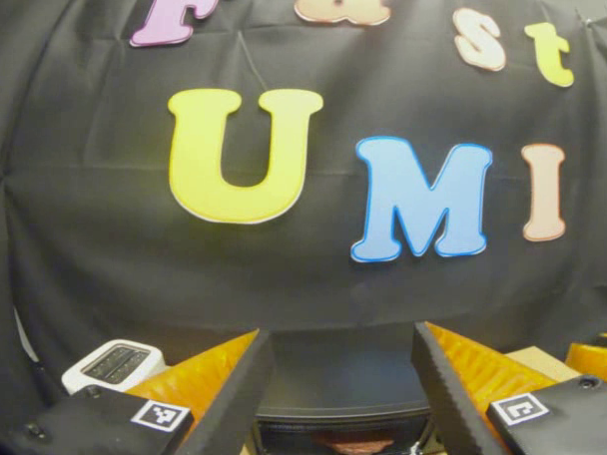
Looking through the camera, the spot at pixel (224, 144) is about 27 inches away.
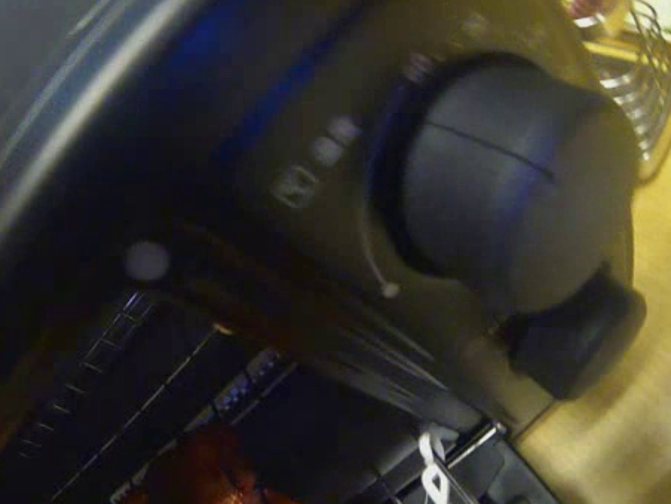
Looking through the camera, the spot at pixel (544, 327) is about 4 inches away.
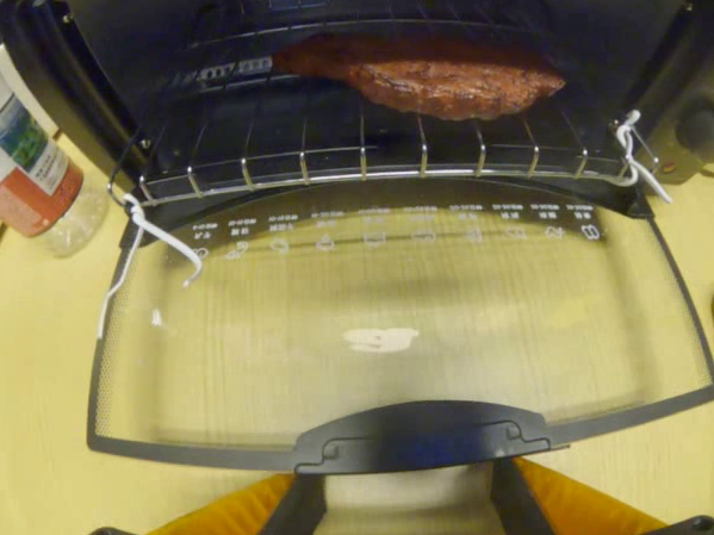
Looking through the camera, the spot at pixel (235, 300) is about 7 inches away.
